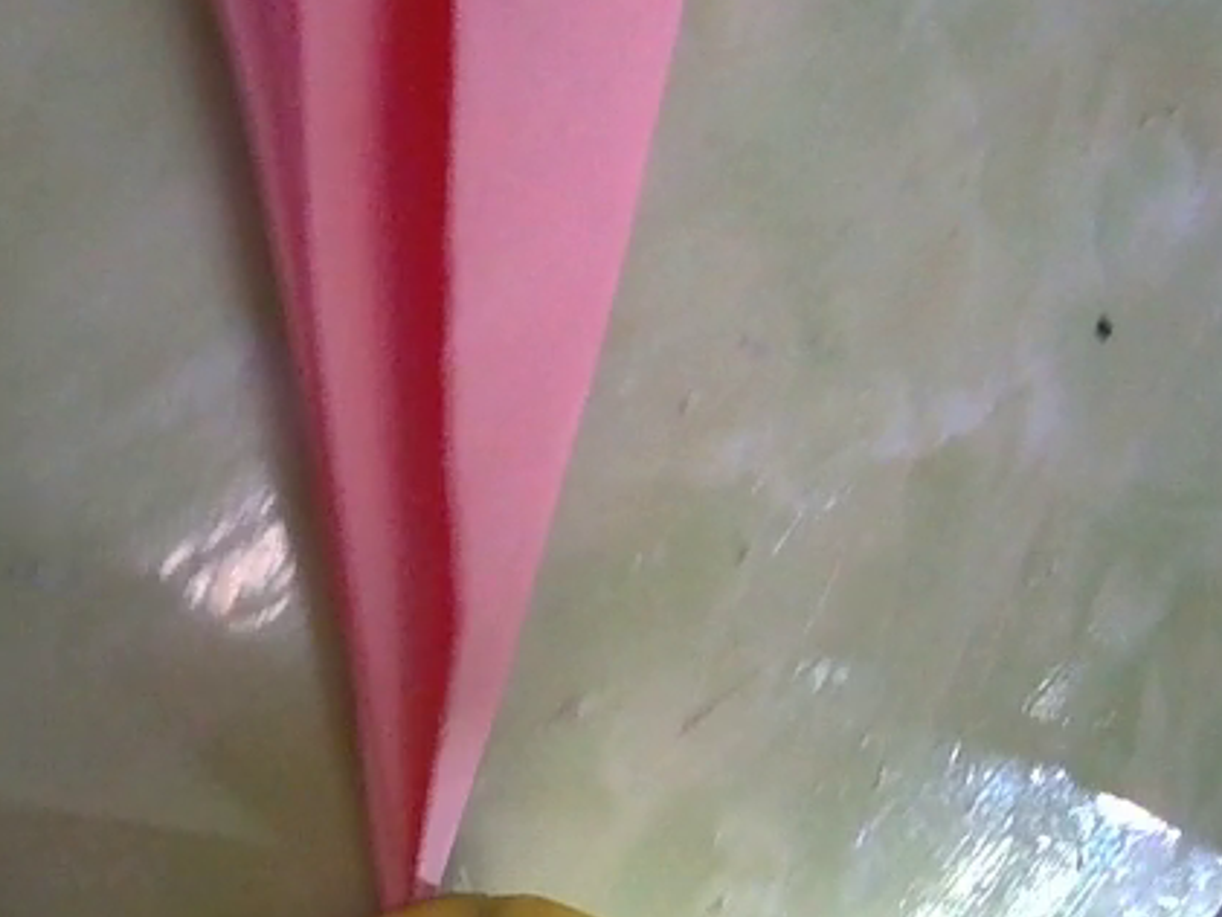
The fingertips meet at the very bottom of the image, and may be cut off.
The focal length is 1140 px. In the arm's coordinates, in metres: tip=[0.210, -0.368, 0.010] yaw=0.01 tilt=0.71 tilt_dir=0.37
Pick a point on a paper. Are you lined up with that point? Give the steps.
Paper: pixel (451, 7)
Going straight down, the gripper lands at: (486, 883)
Gap right in the image ≈ -0.007 m
Gap up in the image ≈ 0.066 m
Image right, in the arm's axes = (cos(yaw), sin(yaw)) = (cos(0.01), sin(0.01)) = (1.000, 0.010)
Image up, in the arm's axes = (-sin(yaw), cos(yaw)) = (-0.010, 1.000)
Move = gap right × image right + gap up × image up = -0.007 × (1.000, 0.010) + 0.066 × (-0.010, 1.000) = (-0.008, 0.066) m
Target = tip + move = (0.210, -0.368) + (-0.008, 0.066) = (0.202, -0.302) m
Length of the move = √((-0.008)² + 0.066²) = 0.066 m
Lined up (within 0.02 m)? 0.066 ≥ 0.02, so no
